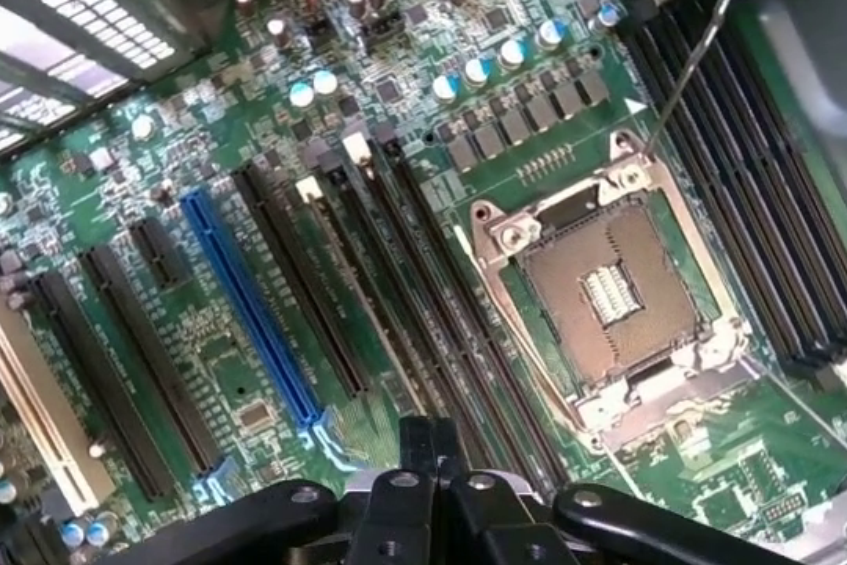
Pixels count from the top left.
Q1. 10cm wide hole, the open CPU socket pass or not
A1. Yes.

Q2. Looking at this photo, what's the depth of the open CPU socket?
A2. 22.2cm.

